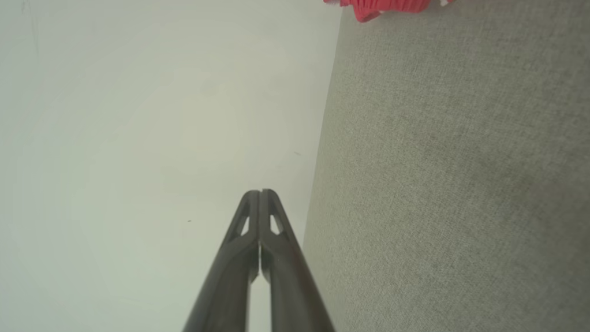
does the wall near (74, 105) sit further than 110 cm away from the lens
True or false?
Answer:
false
does the surface at (536, 291) sit further than 26 cm away from the lens
True or false?
Answer:
false
does the surface at (366, 280) sit further than 67 cm away from the lens
True or false?
Answer:
false
does the surface at (258, 53) sit further than 20 cm away from the lens
True or false?
Answer:
true
does the surface at (139, 152) sit further than 30 cm away from the lens
True or false?
Answer:
true
does the surface at (209, 82) sit further than 90 cm away from the lens
True or false?
Answer:
false
Work out which of the surface at (563, 274) and the surface at (111, 15) is closer to the camera.
Answer:
the surface at (563, 274)
How far apart are the surface at (536, 291) and the surface at (209, 82) in real space, point to point?
Answer:
approximately 55.2 cm
